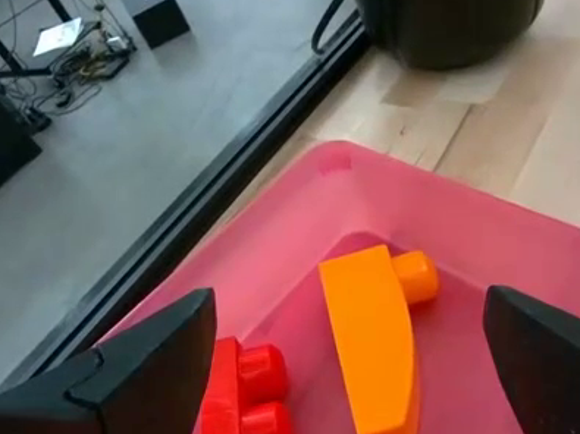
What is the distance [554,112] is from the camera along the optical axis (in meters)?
0.32

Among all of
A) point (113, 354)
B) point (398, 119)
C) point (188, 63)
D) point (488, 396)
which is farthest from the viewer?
point (188, 63)

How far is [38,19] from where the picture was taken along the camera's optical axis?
11.444 feet

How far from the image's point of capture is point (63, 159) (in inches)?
92.24

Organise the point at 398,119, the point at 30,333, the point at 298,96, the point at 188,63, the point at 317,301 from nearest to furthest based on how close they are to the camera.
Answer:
the point at 317,301, the point at 398,119, the point at 298,96, the point at 30,333, the point at 188,63

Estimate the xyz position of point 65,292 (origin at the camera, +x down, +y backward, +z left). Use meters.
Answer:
(0.267, -1.701, 0.789)

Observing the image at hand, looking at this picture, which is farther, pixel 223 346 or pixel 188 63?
pixel 188 63

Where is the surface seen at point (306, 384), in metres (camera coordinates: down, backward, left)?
(0.089, -0.249, -0.009)

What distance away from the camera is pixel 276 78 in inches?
85.81

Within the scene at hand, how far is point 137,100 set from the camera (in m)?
2.49

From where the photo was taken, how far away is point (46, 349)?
305 millimetres

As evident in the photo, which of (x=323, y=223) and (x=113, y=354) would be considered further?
(x=323, y=223)

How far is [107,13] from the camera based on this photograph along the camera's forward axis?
3.23 metres

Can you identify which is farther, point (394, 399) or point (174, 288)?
point (174, 288)

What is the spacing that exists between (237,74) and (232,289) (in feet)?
7.24

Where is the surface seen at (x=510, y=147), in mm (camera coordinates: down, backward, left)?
(-47, -314, -149)

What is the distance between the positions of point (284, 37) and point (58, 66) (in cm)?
146.0

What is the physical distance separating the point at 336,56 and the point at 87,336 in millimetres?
305

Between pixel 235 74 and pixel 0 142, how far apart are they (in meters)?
1.19

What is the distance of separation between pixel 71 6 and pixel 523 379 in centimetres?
397.6

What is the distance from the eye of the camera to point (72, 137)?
2467 millimetres

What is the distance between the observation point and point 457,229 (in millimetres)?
240

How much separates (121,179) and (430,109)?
6.176 ft
